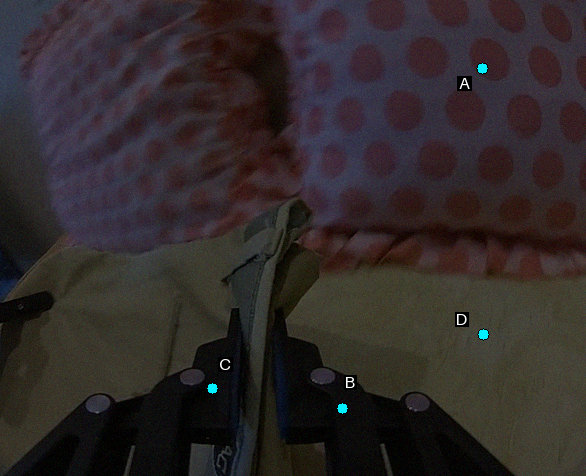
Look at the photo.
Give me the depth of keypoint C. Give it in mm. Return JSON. {"result_mm": 72}
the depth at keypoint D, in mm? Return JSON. {"result_mm": 171}
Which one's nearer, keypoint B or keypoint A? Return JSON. {"result": "keypoint B"}
